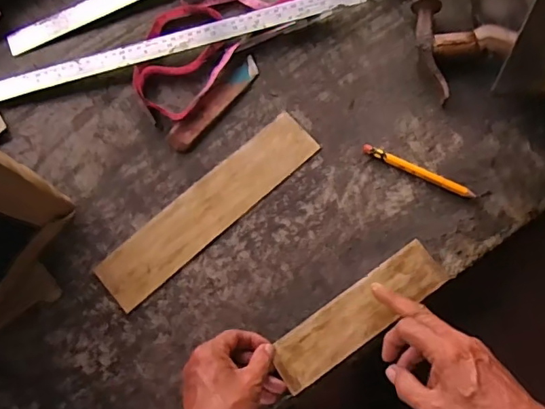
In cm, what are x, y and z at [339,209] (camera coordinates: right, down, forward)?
(7.1, 0.6, 54.3)

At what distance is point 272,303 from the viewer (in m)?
0.519

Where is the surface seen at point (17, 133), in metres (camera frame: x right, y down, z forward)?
(-0.297, -0.082, 0.595)

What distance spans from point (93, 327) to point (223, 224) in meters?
0.171

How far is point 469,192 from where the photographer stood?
0.533m

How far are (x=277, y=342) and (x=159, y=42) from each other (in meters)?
0.365

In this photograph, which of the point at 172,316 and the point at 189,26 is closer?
the point at 172,316

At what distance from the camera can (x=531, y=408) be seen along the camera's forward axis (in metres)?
0.393

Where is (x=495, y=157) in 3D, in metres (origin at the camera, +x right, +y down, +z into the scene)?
(0.236, -0.050, 0.545)

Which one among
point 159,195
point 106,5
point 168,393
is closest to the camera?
point 168,393

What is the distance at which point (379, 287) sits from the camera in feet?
1.597

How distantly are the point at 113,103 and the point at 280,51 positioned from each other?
20.4 cm

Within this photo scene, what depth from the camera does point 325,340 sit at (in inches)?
19.95

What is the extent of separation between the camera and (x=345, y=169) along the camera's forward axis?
550mm

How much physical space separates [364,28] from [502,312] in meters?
0.765

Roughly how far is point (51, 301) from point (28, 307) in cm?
2.4

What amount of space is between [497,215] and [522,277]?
676mm

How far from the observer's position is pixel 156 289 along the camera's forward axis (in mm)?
536

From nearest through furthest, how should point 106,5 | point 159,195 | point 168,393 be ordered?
point 168,393, point 159,195, point 106,5

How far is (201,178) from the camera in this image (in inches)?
21.96

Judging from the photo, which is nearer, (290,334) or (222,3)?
(290,334)

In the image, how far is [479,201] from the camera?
0.536 m
